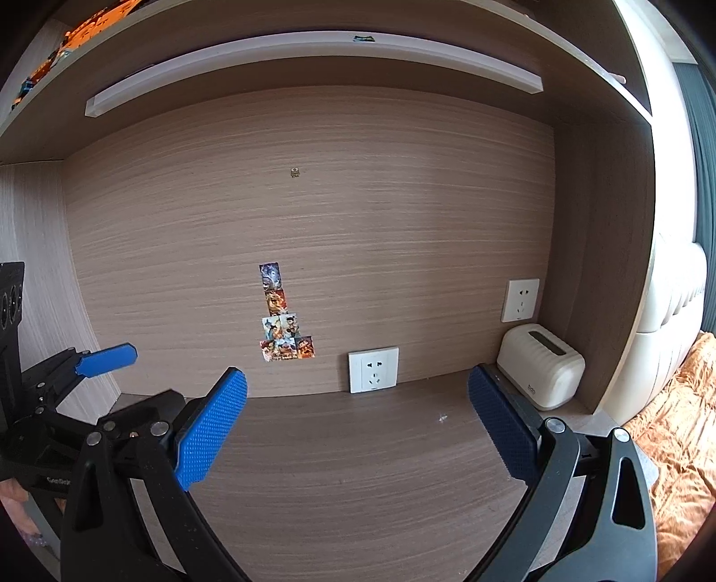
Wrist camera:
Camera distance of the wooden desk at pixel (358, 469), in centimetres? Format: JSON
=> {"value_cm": 32}
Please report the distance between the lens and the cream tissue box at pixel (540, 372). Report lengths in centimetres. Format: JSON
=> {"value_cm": 37}
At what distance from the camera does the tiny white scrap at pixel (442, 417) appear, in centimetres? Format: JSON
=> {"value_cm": 40}
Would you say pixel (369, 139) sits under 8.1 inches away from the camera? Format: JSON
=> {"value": false}
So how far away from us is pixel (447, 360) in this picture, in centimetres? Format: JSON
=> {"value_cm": 49}
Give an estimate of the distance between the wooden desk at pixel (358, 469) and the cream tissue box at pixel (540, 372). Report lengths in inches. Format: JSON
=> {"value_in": 13}
